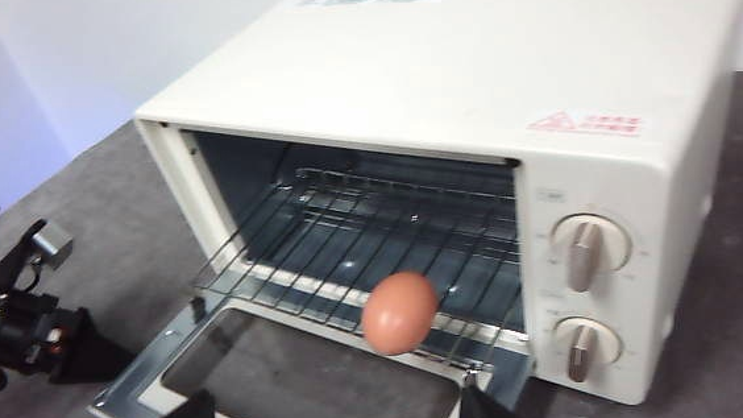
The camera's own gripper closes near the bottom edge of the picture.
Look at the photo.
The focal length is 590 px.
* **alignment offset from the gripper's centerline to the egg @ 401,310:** Right by 4.2 centimeters and down by 9.5 centimeters
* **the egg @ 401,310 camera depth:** 38.5 centimeters
